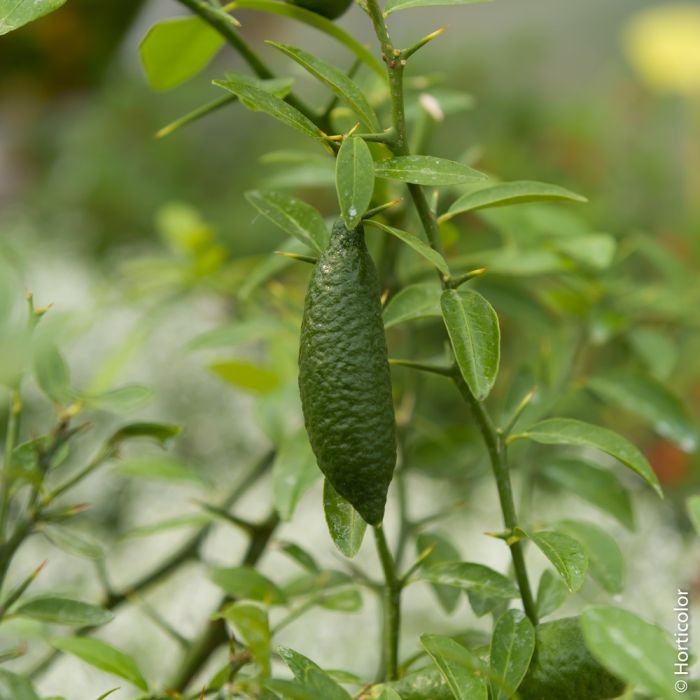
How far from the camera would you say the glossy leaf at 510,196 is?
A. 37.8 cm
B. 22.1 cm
A. 37.8 cm
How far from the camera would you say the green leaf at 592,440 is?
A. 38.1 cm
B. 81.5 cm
A. 38.1 cm
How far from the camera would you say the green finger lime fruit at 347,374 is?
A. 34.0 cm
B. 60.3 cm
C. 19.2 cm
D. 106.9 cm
A. 34.0 cm
